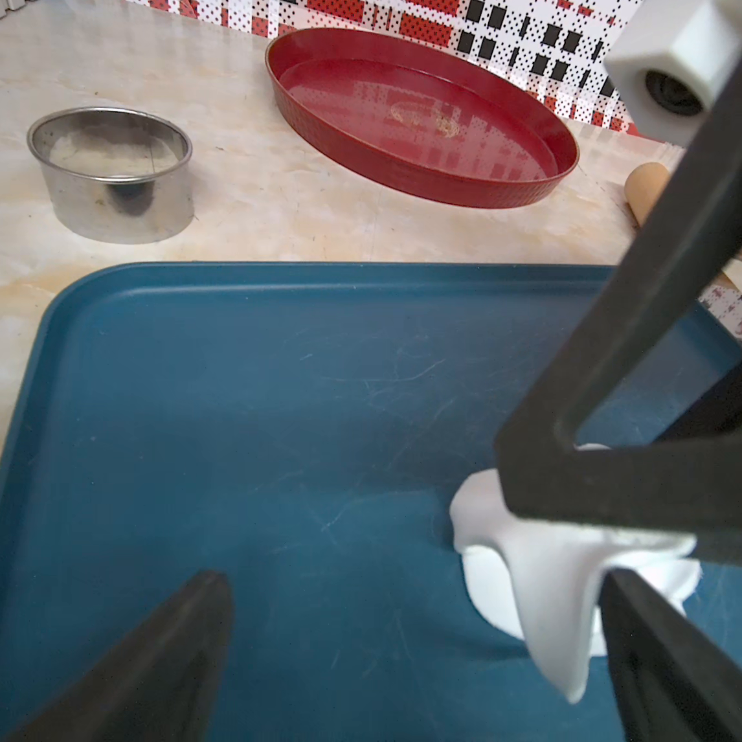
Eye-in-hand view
- tool tip to the dough at (550,597), in tool frame
(Unit: centimetres) No need to be exact. Positive means right and up and forward.
= 3, -1, 1
